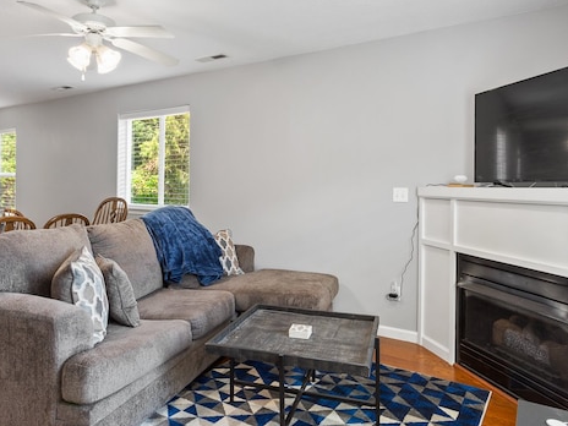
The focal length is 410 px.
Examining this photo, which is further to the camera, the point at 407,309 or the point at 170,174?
the point at 170,174

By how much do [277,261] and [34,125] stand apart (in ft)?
14.5

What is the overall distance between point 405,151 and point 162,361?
2321 millimetres

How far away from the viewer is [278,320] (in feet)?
8.10

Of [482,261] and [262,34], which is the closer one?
[482,261]

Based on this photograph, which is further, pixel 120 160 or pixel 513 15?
pixel 120 160

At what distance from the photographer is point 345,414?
224 centimetres

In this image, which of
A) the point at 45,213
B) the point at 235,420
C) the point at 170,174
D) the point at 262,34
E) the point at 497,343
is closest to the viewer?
the point at 235,420

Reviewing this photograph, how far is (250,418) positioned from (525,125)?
2.32m

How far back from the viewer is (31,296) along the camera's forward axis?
6.28 feet

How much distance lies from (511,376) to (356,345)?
1.10 metres

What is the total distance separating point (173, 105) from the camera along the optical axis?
4.51 meters

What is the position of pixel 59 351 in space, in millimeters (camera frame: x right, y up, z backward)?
(-932, -571, -1737)

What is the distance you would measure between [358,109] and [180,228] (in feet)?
5.92

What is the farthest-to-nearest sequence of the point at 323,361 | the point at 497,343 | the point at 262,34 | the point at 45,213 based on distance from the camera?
the point at 45,213
the point at 262,34
the point at 497,343
the point at 323,361

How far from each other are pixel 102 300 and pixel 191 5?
75.9 inches

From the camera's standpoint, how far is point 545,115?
2.35 meters

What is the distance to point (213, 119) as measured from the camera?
4.23 meters

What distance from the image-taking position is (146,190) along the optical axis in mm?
4859

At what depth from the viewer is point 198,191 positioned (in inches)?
172

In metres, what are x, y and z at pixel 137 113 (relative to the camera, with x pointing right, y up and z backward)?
(-1.76, 1.20, -4.81)

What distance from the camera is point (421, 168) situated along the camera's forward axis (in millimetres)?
3198

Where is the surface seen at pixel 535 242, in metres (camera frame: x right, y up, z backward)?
(1.40, -0.16, -2.29)
